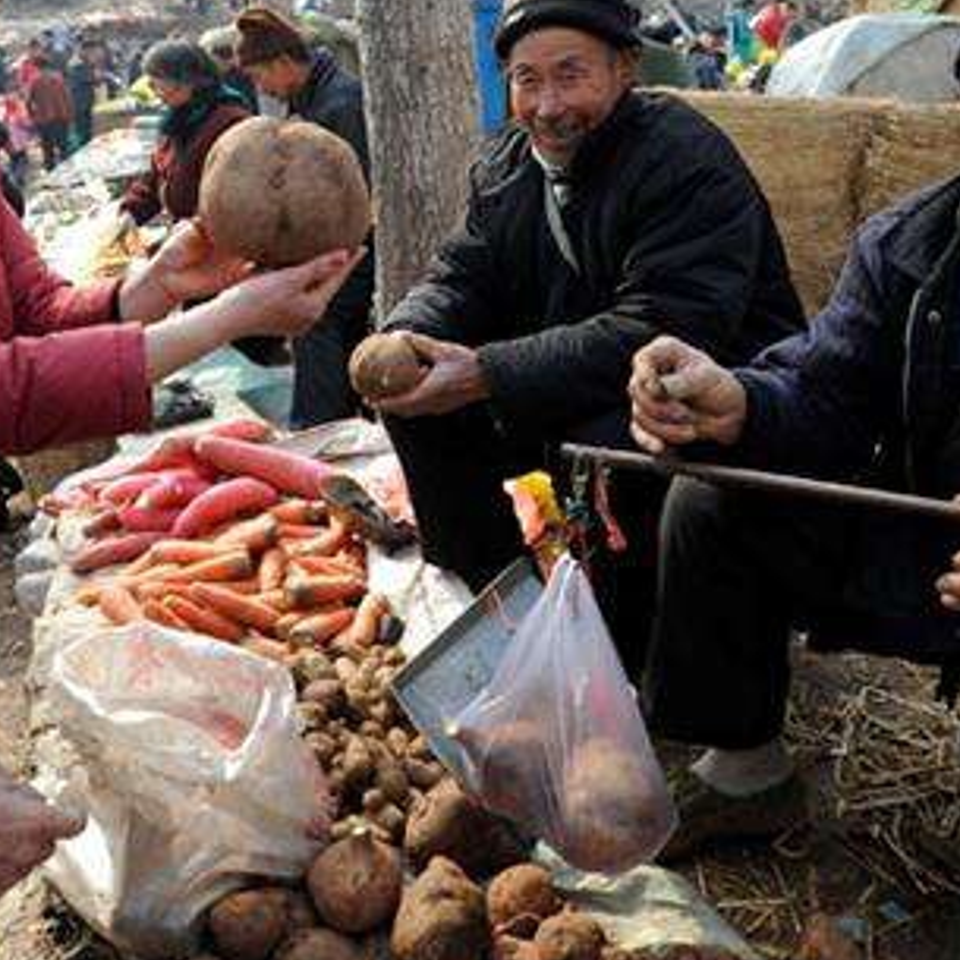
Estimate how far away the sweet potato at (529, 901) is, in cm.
240.4
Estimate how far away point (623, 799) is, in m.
2.408
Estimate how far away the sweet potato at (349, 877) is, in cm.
240.6
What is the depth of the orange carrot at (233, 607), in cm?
359.4
